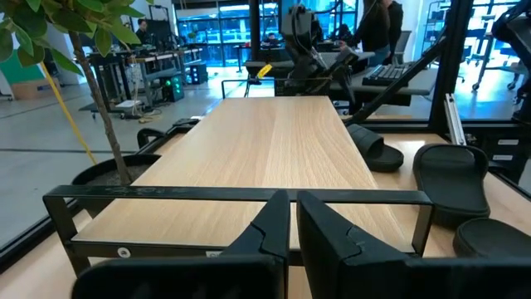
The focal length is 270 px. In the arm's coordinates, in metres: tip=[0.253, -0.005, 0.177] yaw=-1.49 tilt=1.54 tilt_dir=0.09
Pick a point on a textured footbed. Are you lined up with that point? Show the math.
Textured footbed: at (487, 237)
Going straight down, the gripper lands at: (291, 284)
Gap right in the image ≈ 0.241 m
Gap up in the image ≈ 0.158 m
Image right, in the arm's axes = (cos(yaw), sin(yaw)) = (cos(-1.49), sin(-1.49)) = (0.081, -0.997)
Image up, in the arm's axes = (-sin(yaw), cos(yaw)) = (0.997, 0.081)
Move = gap right * image right + gap up * image up = 0.241 * (0.081, -0.997) + 0.158 * (0.997, 0.081) = (0.177, -0.227) m
Target = tip + move = (0.253, -0.005) + (0.177, -0.227) = (0.430, -0.232) m
Distance to move = sqrt(0.177^2 + (-0.227)^2) = 0.288 m
Lined up (within 0.02 m)? 0.288 >= 0.02, so no
